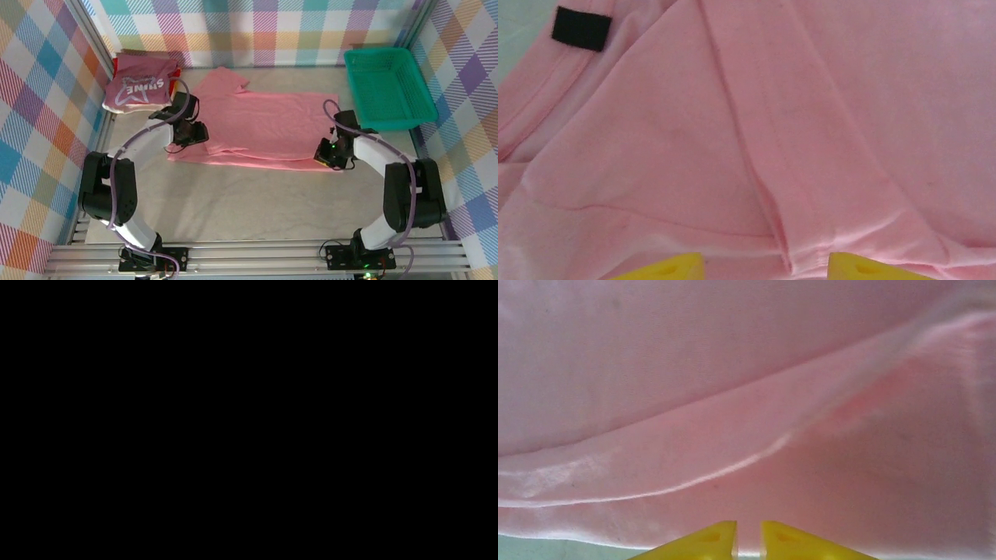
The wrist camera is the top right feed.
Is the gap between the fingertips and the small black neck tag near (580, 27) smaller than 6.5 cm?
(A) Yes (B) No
B
